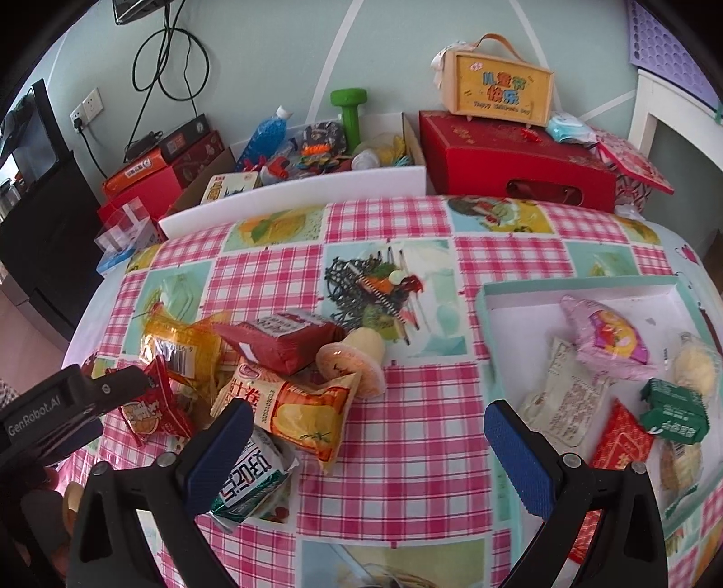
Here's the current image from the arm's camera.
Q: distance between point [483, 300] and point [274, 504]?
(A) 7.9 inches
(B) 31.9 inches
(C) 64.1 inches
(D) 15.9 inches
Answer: A
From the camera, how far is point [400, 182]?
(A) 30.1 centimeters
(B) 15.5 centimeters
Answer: A
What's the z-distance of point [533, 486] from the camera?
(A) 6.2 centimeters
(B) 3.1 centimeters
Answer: A
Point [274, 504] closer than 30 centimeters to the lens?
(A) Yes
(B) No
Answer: A
